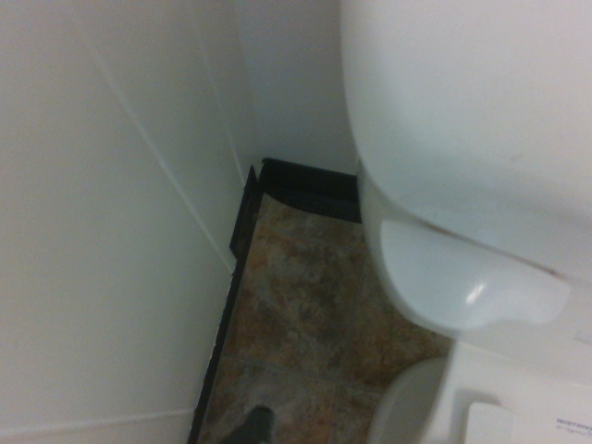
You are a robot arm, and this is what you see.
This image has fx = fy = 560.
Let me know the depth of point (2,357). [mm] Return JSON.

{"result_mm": 347}

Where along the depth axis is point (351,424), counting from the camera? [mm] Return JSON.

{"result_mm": 861}

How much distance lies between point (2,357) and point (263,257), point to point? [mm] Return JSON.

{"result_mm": 617}

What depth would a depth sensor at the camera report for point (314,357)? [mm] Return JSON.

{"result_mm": 895}

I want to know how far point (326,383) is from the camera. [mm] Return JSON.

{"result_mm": 882}

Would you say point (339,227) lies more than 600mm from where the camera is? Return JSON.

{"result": true}

